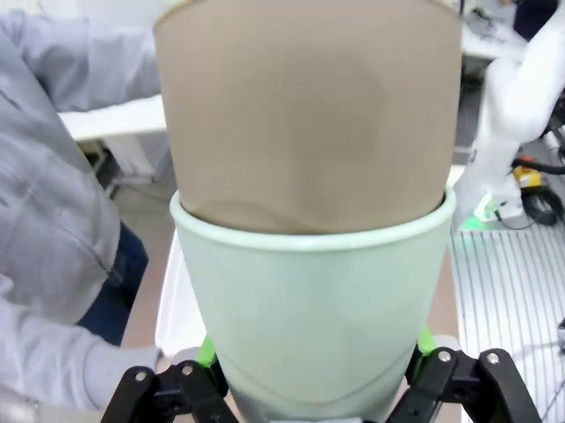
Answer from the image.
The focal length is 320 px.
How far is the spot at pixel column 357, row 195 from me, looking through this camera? Approximately 6 cm.
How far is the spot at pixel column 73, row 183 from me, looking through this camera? Approximately 47 cm.
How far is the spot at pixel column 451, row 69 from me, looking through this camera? Approximately 6 cm.
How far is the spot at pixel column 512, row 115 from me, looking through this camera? Approximately 48 cm.
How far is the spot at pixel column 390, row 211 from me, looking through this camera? Approximately 7 cm.
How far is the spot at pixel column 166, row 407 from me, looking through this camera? Approximately 9 cm.
